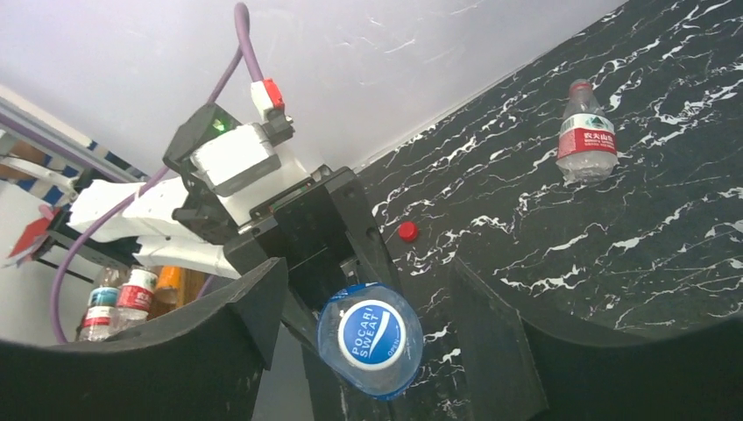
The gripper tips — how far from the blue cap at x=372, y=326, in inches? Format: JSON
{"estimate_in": 1.2}
